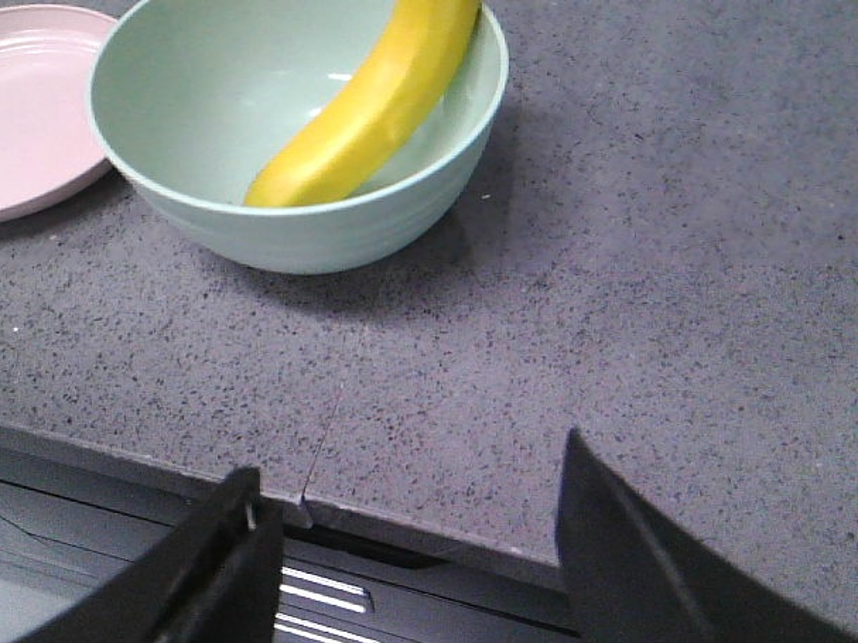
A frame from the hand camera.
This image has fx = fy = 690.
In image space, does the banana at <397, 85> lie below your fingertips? No.
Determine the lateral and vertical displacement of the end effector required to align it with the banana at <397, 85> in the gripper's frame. For a straight-on approach to the banana at <397, 85>, shift the end effector 0.007 meters to the left and 0.060 meters up.
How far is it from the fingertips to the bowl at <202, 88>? The bowl at <202, 88> lies roughly 0.338 meters from the fingertips.
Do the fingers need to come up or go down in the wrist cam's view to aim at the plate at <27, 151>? In the camera picture, the vertical way to aim at the plate at <27, 151> is up.
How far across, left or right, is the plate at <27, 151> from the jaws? Measured sideways from the fingers, the position of the plate at <27, 151> is 0.235 meters to the left.
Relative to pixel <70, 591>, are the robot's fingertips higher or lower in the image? In the image, the robot's fingertips appear higher than pixel <70, 591>.
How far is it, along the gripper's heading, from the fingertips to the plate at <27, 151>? Along the gripper's pointing direction, the plate at <27, 151> lies ahead of the fingertips by 0.341 meters.
